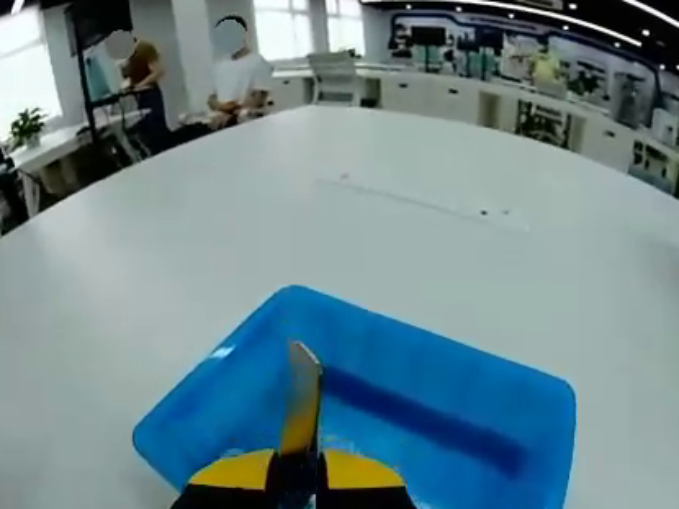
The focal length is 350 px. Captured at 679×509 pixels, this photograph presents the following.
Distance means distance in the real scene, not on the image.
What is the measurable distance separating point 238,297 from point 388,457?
17.5 centimetres

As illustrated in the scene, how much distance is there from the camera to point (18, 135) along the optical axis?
5.781 ft

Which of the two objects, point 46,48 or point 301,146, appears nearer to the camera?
point 301,146

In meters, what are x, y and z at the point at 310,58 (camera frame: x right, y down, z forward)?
(-0.205, -1.722, 2.676)

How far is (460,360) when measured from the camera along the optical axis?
0.159 metres

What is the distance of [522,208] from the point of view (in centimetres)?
41.7

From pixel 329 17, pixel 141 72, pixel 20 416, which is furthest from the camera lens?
pixel 329 17

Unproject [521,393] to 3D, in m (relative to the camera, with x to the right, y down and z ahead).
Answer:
(0.093, 0.066, 0.146)

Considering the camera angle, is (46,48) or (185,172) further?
(46,48)

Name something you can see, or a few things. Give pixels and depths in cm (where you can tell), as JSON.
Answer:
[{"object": "blue container", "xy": [486, 431], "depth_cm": 16.2}, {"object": "tweezers", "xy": [301, 396]}]

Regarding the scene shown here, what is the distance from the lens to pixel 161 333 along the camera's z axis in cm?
23.6

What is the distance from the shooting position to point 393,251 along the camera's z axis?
33.0cm

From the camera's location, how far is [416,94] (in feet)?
7.750

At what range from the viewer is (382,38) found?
571.1cm

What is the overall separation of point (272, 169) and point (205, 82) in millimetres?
3473

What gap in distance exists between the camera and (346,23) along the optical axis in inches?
209.38

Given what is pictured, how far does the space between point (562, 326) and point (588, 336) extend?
0.027 metres

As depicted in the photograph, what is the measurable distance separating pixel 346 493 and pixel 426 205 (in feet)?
1.240
